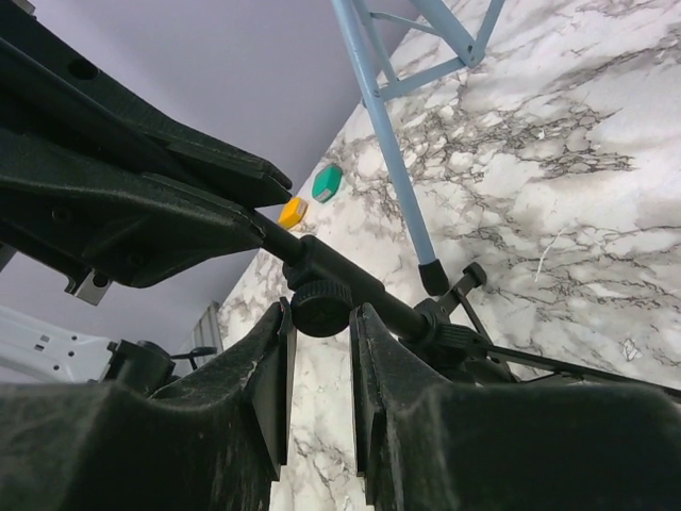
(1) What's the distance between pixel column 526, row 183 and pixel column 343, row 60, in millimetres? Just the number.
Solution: 549
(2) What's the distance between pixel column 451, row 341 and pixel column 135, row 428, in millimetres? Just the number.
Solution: 153
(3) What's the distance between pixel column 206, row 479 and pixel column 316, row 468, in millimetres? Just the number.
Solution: 303
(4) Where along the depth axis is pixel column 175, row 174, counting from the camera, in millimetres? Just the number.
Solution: 128
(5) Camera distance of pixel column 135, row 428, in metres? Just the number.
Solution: 0.043
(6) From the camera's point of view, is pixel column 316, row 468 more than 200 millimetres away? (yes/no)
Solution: Yes
